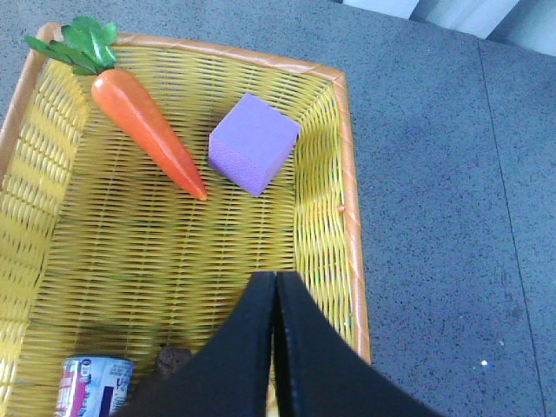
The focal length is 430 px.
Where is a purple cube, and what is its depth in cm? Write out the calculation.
Position in the image: (252, 142)
Endpoints: (228, 177), (273, 108)
Apparent span = sqrt((273 - 228)^2 + (177 - 108)^2) = 82 px
Actual span ≈ 7.7 cm
Distance = focal length * actual span / apparent span = 430 * 7.7 / 82 = 40.4 cm
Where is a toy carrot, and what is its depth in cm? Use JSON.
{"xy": [118, 93], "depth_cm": 36.4}
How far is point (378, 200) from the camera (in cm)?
45.8
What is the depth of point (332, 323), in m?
0.348
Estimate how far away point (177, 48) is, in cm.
39.7
